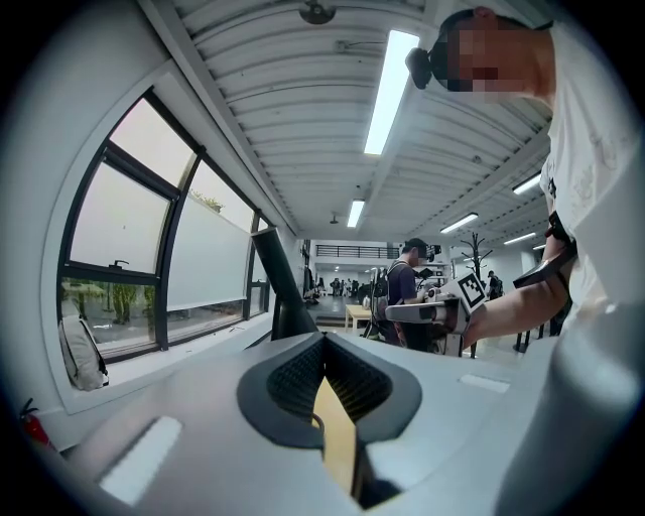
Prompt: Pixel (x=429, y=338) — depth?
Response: 22.3cm or so.

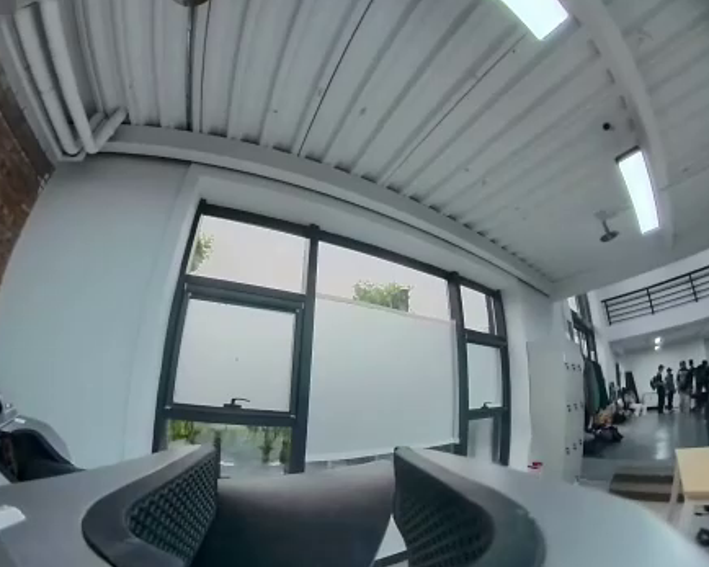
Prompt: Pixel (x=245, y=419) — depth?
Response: 128.9cm or so.

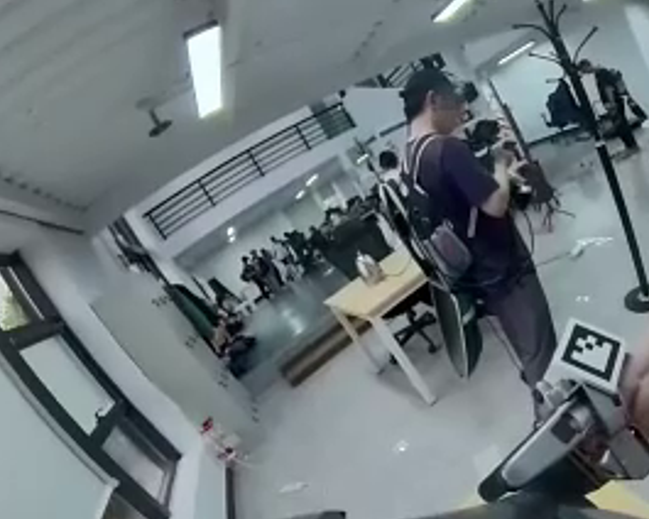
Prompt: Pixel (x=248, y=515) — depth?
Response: 249.8cm or so.

